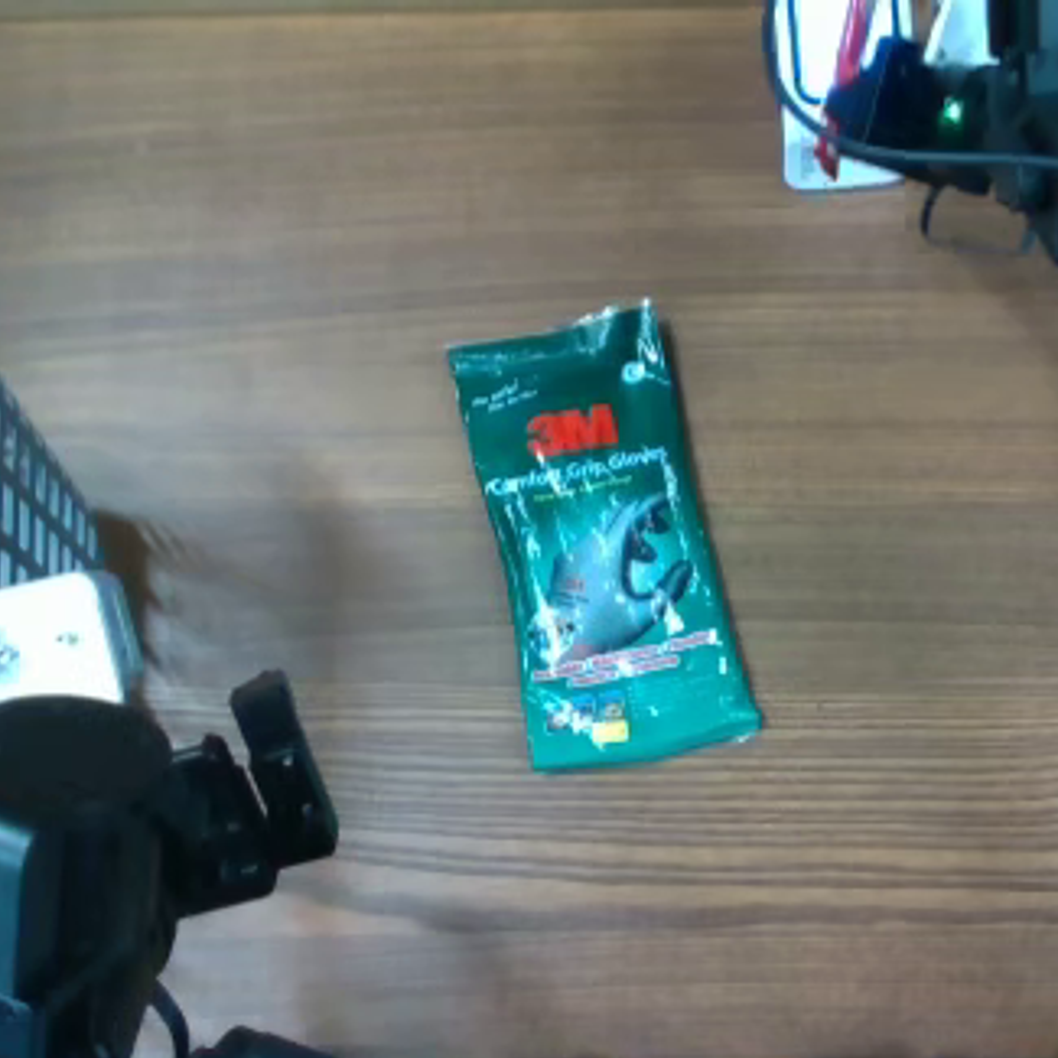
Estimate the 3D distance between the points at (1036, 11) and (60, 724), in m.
0.540
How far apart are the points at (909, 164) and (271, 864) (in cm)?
52.1
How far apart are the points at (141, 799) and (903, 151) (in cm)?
57.8
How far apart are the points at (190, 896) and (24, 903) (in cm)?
15.3
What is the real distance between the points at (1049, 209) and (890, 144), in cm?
15.4
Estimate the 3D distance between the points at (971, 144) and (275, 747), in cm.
48.2
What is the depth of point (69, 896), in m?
0.399
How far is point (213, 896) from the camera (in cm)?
53.1
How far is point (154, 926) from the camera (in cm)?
47.3
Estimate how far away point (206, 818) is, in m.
0.517
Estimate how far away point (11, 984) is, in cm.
38.6
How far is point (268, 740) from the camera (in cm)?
53.7
